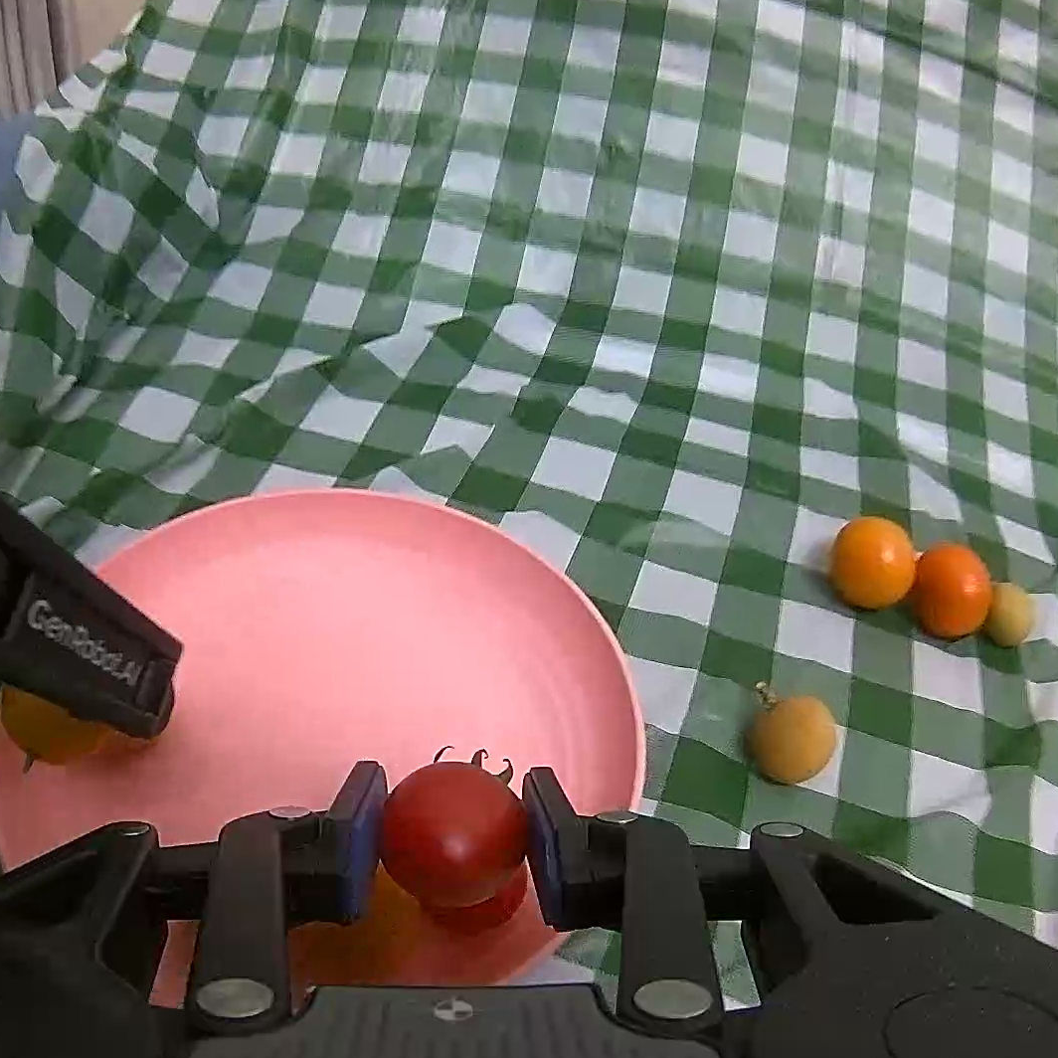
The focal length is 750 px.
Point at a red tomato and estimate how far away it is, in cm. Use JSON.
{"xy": [454, 833], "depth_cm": 12.0}
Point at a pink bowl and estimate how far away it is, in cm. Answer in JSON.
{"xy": [344, 626], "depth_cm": 25.5}
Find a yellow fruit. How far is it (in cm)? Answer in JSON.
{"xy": [792, 739], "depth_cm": 21.6}
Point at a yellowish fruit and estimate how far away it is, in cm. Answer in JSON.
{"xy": [1007, 621], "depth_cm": 25.5}
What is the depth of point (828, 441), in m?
0.35
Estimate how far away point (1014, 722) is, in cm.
23.4
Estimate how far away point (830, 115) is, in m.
0.36
